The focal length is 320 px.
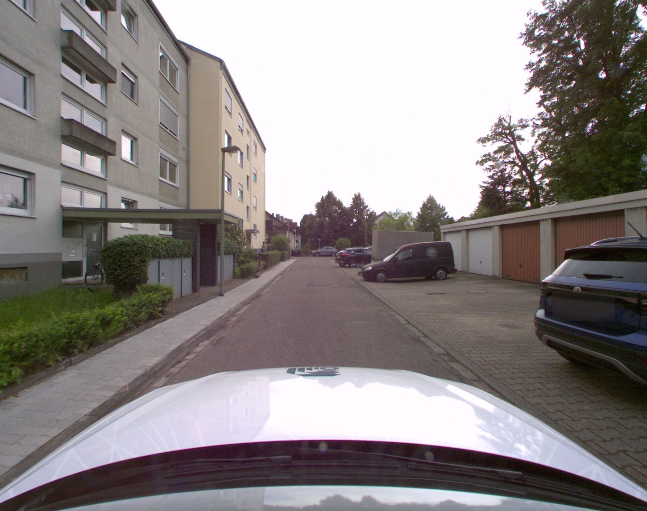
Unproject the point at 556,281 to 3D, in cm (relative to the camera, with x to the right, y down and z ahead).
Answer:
(268, 30, 386)

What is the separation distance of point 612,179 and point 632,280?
21.1 metres

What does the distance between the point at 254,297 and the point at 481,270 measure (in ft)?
37.3

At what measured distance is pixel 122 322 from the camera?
4.83 meters

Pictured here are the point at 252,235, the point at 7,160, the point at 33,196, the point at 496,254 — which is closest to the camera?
the point at 7,160

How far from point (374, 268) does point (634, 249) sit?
11369mm

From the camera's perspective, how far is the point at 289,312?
7.34m

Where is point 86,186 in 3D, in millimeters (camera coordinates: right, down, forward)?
(-8251, -2353, 10657)

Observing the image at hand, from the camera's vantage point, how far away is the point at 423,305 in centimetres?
821

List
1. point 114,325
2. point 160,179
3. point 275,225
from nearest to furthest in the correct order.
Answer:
point 114,325 < point 160,179 < point 275,225

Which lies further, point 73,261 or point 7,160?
point 73,261

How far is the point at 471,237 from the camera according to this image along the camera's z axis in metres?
16.7

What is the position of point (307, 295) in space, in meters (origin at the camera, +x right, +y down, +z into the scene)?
(-0.54, 1.23, 10.10)

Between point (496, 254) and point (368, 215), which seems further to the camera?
point (368, 215)

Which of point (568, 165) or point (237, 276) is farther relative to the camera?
point (568, 165)

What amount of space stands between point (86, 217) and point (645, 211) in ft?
50.0

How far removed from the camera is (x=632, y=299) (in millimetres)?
2969

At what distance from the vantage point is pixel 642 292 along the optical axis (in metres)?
2.99

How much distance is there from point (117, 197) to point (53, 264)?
4008 mm

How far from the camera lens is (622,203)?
8.50 m

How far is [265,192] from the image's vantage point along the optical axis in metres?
37.5

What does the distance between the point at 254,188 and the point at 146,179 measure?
1696 centimetres

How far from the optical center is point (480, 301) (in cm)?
867
